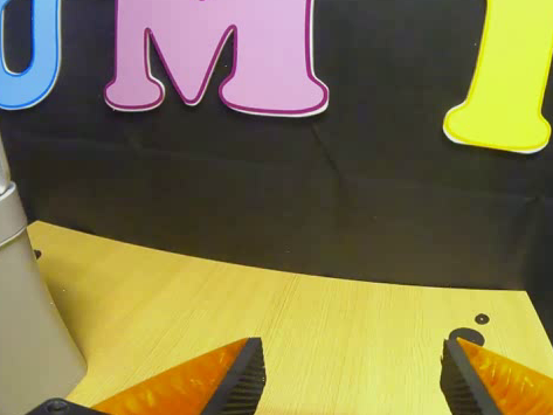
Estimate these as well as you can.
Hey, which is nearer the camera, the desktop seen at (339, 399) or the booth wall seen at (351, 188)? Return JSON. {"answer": "desktop"}
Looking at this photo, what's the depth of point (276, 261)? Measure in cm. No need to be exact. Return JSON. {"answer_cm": 66}
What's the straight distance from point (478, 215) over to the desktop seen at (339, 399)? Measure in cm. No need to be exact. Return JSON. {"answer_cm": 37}
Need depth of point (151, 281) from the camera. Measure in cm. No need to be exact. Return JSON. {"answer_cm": 63}
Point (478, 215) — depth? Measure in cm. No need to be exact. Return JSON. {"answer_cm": 51}
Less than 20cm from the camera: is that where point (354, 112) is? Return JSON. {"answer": false}
